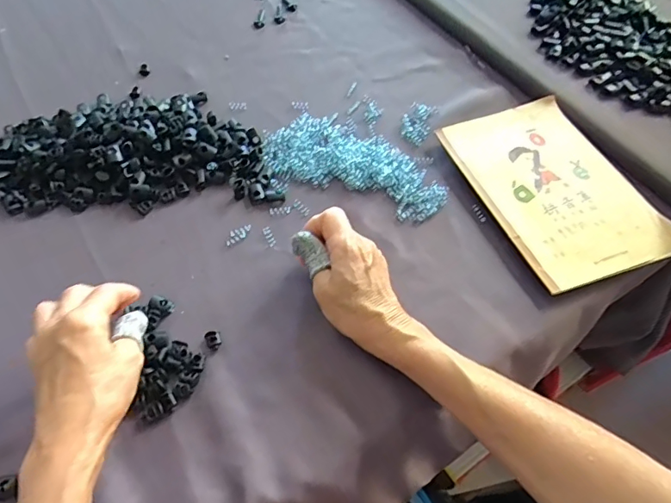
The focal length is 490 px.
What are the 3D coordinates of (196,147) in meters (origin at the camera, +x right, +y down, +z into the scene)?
(-0.144, -0.107, 0.492)

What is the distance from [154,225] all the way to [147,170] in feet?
0.203

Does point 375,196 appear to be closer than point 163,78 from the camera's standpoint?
Yes

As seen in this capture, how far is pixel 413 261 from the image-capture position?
1.496ft

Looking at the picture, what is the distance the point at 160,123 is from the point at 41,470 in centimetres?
35.4

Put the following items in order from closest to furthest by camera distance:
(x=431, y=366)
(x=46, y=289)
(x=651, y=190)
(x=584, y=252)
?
(x=431, y=366)
(x=46, y=289)
(x=584, y=252)
(x=651, y=190)

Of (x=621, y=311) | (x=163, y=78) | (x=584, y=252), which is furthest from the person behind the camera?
(x=621, y=311)

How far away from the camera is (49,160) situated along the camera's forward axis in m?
0.468

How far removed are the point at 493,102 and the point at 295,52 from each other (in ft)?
0.824

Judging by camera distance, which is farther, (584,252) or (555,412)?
(584,252)

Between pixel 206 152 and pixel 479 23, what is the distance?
40.1 cm

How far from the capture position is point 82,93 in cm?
56.7

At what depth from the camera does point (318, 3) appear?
27.11 inches

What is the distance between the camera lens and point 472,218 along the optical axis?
0.491m

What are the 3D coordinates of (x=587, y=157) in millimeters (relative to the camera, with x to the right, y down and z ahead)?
(258, -97, 527)

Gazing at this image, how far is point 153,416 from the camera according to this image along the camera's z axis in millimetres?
359

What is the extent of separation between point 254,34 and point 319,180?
0.278m

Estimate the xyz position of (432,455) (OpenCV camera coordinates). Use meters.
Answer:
(0.081, 0.171, 0.418)

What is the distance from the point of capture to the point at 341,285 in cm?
37.6

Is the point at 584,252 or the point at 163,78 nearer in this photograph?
the point at 584,252

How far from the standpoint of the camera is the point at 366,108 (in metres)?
0.567

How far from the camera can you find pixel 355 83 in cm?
59.3

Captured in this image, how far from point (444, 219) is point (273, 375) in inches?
8.90
